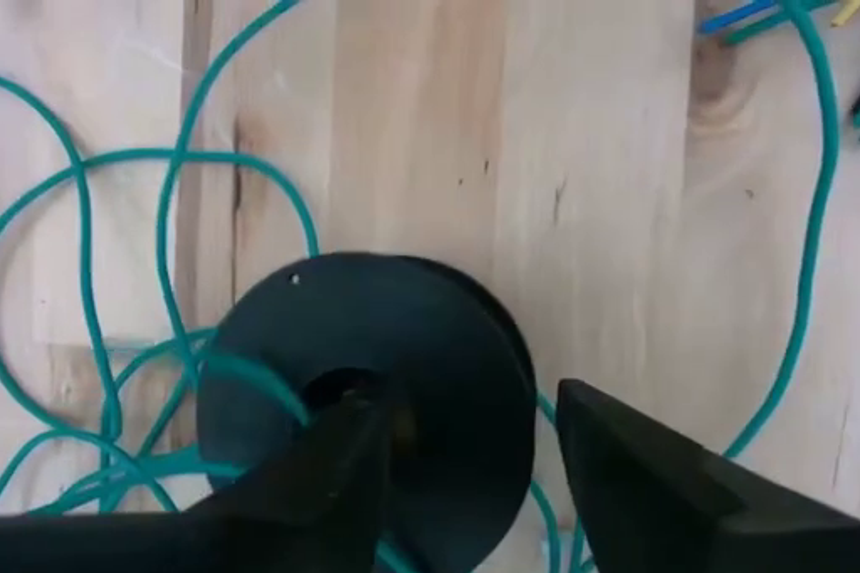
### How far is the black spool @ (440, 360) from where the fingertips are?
0.6 in.

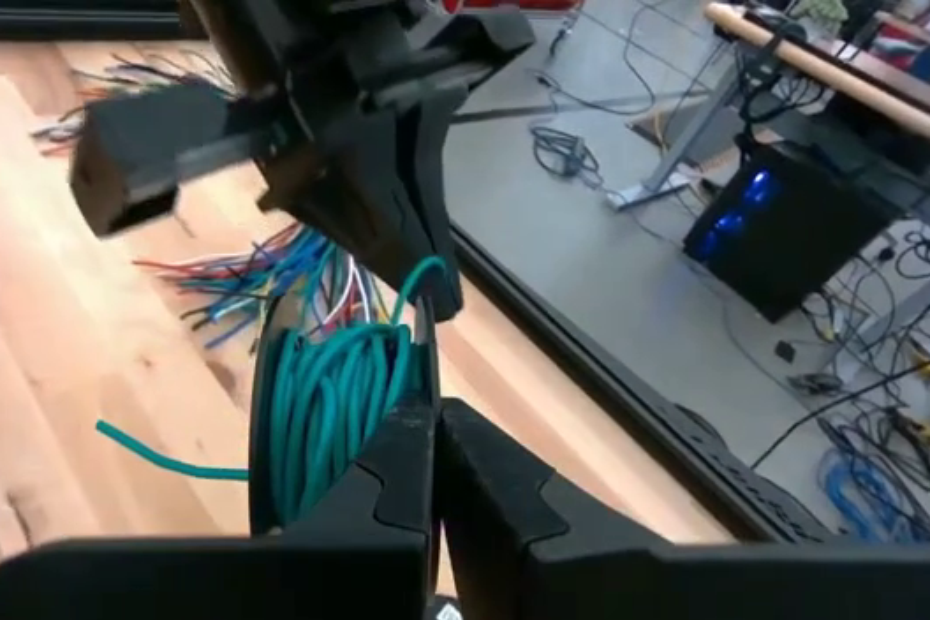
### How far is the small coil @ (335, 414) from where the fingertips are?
0.8 in.

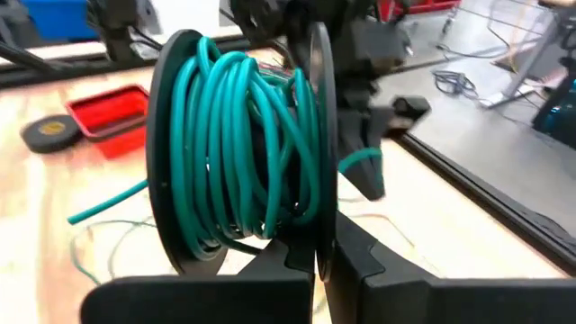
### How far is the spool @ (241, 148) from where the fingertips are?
1.7 in.

